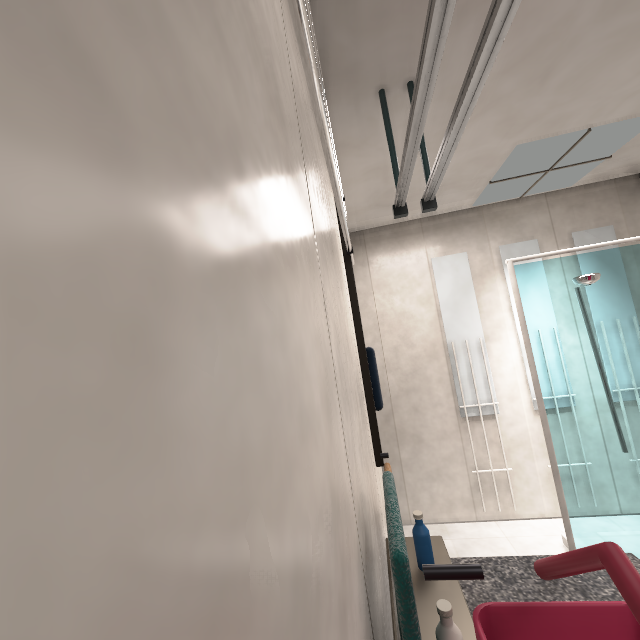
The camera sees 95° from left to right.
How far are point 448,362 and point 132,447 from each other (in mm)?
3111

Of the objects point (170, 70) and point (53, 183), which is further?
point (170, 70)

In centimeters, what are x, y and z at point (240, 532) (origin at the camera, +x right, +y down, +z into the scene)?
(-3.9, 10.3, 14.0)

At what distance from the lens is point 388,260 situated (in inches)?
120.33

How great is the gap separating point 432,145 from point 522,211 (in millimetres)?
1599

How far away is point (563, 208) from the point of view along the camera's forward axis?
9.230 feet

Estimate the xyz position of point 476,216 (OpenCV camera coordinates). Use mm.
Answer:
(1592, -1053, 2943)

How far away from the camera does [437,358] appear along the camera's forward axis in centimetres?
289.3

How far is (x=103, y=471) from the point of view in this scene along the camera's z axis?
0.078 metres

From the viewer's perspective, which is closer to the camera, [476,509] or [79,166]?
[79,166]

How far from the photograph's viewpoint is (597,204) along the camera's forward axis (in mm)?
2766

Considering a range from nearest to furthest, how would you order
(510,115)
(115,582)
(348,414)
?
(115,582), (348,414), (510,115)

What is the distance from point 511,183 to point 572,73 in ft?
3.654

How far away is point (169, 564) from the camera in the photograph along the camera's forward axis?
0.312 ft

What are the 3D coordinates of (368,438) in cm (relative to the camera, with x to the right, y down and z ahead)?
(23.2, 56.6, 138.2)

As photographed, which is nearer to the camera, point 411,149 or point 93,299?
point 93,299

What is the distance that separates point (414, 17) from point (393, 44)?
0.361 ft

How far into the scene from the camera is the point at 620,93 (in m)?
1.683

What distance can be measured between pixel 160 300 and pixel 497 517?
360.1 centimetres

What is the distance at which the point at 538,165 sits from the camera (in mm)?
2309

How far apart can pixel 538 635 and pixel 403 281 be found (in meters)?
2.818

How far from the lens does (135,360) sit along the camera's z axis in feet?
0.310

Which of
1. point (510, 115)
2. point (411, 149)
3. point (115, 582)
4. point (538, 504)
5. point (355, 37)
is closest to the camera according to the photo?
point (115, 582)
